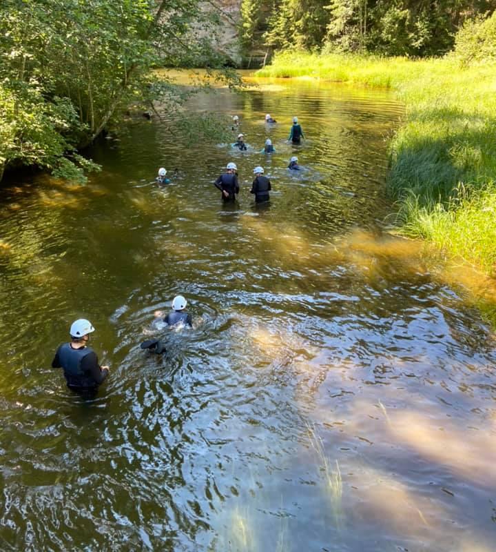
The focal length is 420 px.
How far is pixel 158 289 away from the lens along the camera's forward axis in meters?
8.89

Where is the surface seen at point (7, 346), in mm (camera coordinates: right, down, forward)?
(-4090, 1188, 7098)

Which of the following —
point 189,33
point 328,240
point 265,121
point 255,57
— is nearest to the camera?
point 328,240

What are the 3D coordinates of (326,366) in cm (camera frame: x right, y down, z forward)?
(126, 144, 669)

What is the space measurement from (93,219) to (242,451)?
9.26 m

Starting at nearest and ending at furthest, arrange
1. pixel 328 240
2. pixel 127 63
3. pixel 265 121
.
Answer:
pixel 328 240
pixel 127 63
pixel 265 121

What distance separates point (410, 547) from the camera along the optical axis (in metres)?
4.09

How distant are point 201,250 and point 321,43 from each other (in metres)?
56.7

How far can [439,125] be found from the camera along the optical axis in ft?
50.7

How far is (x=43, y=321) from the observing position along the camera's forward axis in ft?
25.5

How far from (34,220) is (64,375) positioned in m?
7.59

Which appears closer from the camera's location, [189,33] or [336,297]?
[336,297]

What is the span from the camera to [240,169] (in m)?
16.8

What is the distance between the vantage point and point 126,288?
8.93 meters

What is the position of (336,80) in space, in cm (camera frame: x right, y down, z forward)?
(942, -2077, 4444)

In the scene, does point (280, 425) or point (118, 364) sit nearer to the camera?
point (280, 425)

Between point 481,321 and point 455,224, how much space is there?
3.15 meters

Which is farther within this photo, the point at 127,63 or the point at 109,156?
the point at 109,156

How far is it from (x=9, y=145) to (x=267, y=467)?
9.56 meters

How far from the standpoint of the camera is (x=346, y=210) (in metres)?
12.8

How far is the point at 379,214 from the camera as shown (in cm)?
1244

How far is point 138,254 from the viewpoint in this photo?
34.0ft

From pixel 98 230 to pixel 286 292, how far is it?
19.5 ft
